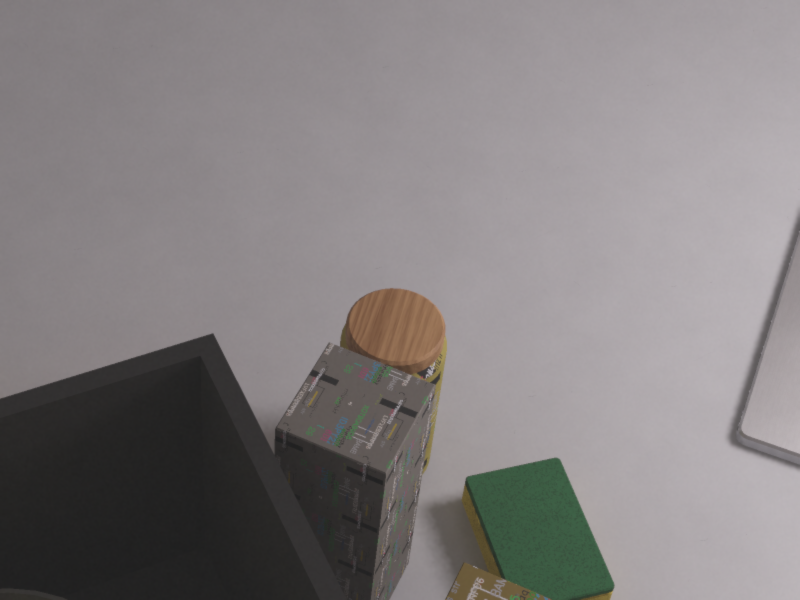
Need to know the nearer one: the box at [358, 465] or the spot at pixel [557, 549].
the box at [358, 465]
Depth to the spot at pixel [233, 536], please.
105.9 cm
I need to know which of the spot at pixel [474, 151] and the spot at pixel [519, 484] is farther from the camera.
the spot at pixel [474, 151]
Say whether the spot at pixel [516, 543] sits closer to the lens than the spot at pixel [575, 261] does.
yes
Need depth of the spot at pixel [153, 566] from the camera.
114.7 cm
In three-dimensional space, how far apart are the box at [358, 465] and the spot at pixel [575, 261]?
45.0 cm
how far between the spot at pixel [233, 536] and the spot at pixel [474, 151]
50.2 cm
How far is the spot at pixel [557, 549] from the spot at pixel [519, 484]?
5.8 cm
